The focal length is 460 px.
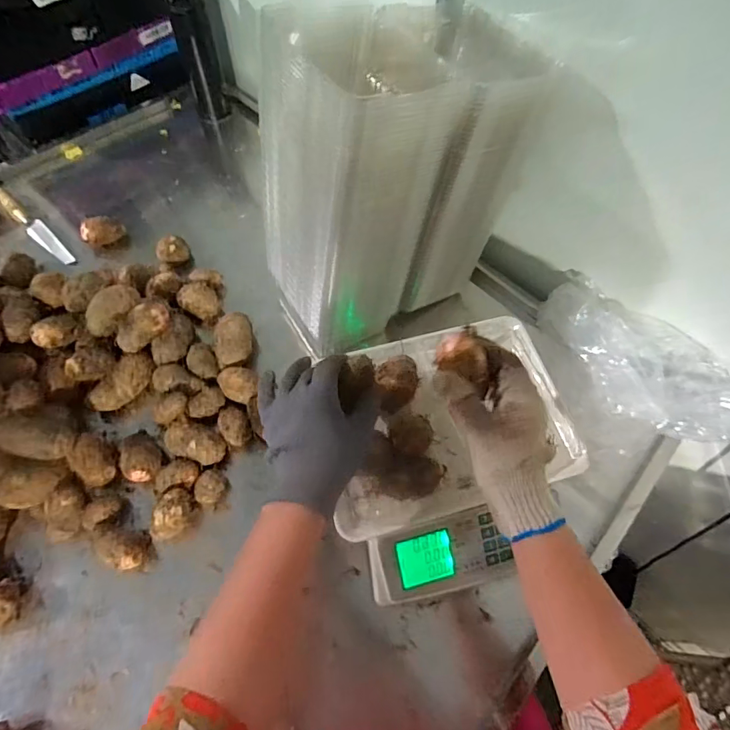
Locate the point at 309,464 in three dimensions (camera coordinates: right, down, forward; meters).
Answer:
(-0.043, 0.078, 0.371)

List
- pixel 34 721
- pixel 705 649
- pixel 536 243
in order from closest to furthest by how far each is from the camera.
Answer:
pixel 34 721, pixel 536 243, pixel 705 649

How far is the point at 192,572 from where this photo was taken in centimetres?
52.7

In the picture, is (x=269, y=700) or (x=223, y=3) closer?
(x=269, y=700)

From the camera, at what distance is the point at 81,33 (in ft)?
2.439

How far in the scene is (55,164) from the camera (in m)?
0.861

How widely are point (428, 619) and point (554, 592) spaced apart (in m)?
0.219

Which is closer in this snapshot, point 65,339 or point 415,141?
point 415,141

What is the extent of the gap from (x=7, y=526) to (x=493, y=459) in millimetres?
550

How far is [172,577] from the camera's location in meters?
0.524

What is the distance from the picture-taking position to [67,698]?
474 mm

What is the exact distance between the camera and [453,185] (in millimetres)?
490

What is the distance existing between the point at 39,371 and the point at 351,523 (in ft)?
1.407

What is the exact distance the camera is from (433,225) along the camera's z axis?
0.530 meters

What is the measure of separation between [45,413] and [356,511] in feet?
1.287

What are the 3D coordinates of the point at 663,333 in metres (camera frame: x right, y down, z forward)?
(0.396, -0.043, 0.587)

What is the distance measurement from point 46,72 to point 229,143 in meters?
0.308

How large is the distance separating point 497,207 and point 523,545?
402 mm

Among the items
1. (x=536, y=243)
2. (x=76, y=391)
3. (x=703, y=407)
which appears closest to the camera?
(x=703, y=407)

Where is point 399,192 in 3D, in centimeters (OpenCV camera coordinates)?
(3.5, -17.3, 44.6)

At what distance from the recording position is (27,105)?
766 millimetres

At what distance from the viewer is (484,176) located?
509 mm

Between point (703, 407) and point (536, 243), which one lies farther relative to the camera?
point (536, 243)
